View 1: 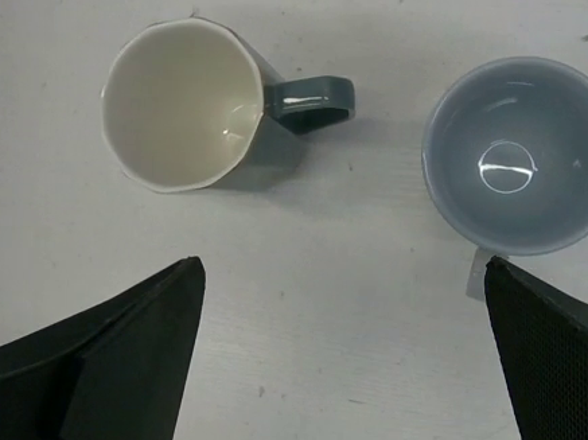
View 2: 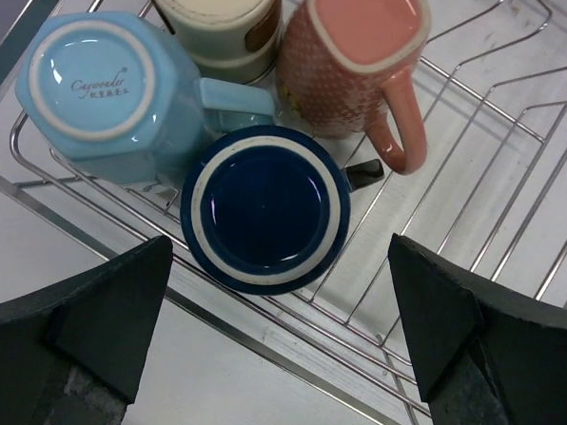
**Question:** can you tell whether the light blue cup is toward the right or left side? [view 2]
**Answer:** left

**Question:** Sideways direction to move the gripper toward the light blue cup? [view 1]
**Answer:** right

